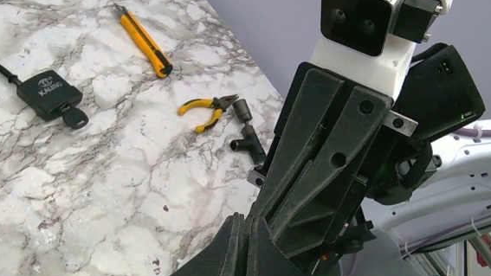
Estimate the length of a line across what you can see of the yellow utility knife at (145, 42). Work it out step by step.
True size ≈ 14.6 cm
Edges: (119, 5), (168, 74)
Size in the image = √((168 − 119)² + (74 − 5)²) = 85 px
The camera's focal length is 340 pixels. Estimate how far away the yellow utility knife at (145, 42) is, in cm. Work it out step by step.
Distance from the camera = focal length × true size ÷ size in the image = 340 × 14.6 ÷ 85 = 58.4 cm
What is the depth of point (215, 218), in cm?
53.1
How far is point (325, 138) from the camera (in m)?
0.203
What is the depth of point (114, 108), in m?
0.496
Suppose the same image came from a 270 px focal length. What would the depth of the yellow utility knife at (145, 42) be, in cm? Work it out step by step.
Distance from the camera = focal length × true size ÷ size in the image = 270 × 14.6 ÷ 85 = 46.4 cm
